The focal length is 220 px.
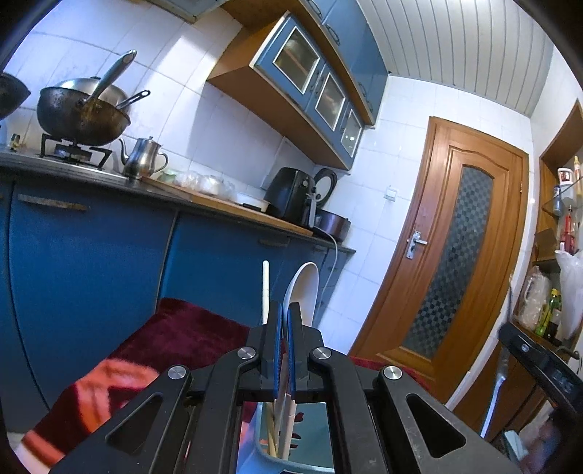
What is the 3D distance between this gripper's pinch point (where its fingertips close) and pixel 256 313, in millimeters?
754

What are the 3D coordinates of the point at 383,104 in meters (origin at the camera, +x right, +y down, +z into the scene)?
(0.775, -1.164, 1.411)

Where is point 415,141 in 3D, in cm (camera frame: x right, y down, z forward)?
(92.0, -77.1, 128.4)

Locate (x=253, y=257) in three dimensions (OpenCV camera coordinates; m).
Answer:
(-0.106, 0.025, 0.708)

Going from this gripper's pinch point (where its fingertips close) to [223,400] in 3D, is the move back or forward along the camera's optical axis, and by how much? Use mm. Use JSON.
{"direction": "back", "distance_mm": 77}

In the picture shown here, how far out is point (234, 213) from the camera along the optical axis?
0.560 m

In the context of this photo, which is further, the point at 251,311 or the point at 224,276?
the point at 251,311

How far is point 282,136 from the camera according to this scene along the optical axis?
1294 millimetres

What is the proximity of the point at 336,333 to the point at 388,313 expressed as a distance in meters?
0.401

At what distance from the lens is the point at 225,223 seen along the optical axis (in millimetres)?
568

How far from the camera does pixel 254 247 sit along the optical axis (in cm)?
69.5

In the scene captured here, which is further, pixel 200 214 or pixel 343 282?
pixel 343 282

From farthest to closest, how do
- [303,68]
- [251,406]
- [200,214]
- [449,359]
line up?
[449,359] → [303,68] → [200,214] → [251,406]

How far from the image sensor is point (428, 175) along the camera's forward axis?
122.4 cm

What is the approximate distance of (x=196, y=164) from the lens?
0.937 meters

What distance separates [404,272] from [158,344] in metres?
1.375

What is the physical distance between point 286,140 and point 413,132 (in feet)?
3.076

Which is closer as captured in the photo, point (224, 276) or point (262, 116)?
point (224, 276)

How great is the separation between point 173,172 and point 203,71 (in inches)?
20.06

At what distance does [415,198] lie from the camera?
4.172 feet

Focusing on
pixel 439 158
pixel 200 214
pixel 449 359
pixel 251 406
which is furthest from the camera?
pixel 439 158

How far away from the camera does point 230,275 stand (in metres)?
0.654

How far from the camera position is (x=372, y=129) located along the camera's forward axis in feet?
4.780

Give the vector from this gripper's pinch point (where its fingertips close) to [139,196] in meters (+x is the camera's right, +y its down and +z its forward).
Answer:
(-0.280, -0.136, 0.222)

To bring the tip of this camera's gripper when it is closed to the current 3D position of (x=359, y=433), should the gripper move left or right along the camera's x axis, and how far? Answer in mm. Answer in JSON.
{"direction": "right", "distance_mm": 19}

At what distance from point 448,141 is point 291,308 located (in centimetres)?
171.4

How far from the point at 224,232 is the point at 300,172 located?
2.193ft
